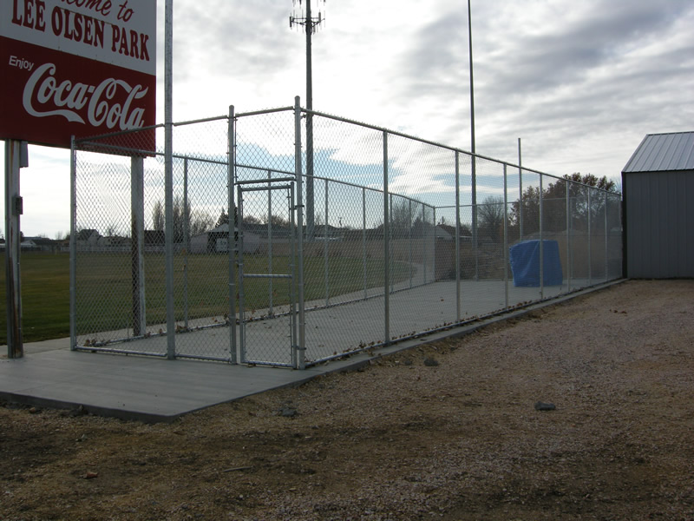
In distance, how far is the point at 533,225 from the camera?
14.8 m

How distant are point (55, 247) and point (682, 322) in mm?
48060

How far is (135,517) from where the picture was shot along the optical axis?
11.5 ft

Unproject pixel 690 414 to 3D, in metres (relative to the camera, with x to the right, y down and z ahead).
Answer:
(2.86, 1.28, 5.29)

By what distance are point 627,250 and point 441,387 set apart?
17.4 metres

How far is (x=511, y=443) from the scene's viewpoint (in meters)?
4.67

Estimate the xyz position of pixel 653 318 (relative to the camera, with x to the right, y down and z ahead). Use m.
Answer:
(5.48, 1.03, 11.34)

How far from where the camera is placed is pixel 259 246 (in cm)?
823

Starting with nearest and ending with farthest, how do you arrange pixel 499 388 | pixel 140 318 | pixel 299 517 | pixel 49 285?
1. pixel 299 517
2. pixel 499 388
3. pixel 140 318
4. pixel 49 285

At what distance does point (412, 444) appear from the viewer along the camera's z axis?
4.69 metres

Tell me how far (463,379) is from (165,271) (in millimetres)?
4076

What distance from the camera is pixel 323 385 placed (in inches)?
256

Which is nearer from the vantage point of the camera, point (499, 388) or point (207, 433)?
point (207, 433)

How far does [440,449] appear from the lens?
4559mm

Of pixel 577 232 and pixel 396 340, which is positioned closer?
pixel 396 340

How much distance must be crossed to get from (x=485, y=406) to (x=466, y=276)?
653cm

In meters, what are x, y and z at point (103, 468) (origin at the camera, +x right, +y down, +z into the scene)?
(-1.64, 1.40, 4.28)

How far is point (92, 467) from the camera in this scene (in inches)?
169

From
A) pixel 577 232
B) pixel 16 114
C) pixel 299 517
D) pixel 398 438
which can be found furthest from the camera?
pixel 577 232

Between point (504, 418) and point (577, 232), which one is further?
point (577, 232)

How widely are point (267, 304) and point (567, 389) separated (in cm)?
781

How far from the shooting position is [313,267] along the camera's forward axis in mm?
8961

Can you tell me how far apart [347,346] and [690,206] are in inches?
657
